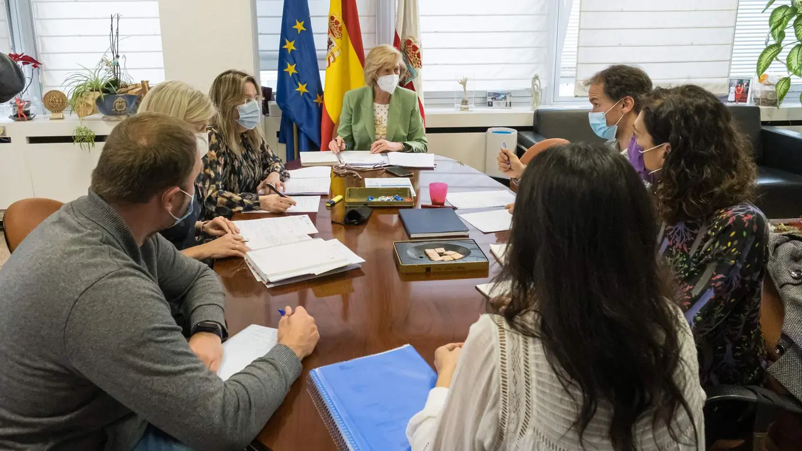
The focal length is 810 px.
Side to side, the width of the woman with long dark hair at (572, 327) is about 0.4 m.
The segment joining the woman with floral blouse at (709, 227) and the woman with long dark hair at (572, 327) has a length of 0.8 m.
As far as I can tell, the white knit sweater at (534, 400) is 1.3 m from the camera.
